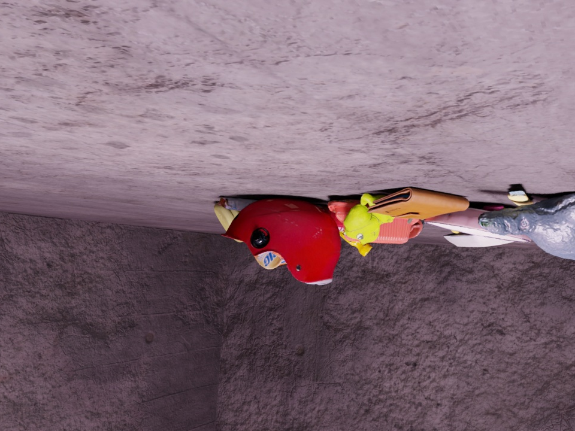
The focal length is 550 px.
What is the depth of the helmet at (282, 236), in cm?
108.4
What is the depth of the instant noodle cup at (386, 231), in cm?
104.7
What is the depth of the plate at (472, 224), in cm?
100.9
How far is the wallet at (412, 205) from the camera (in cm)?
89.4
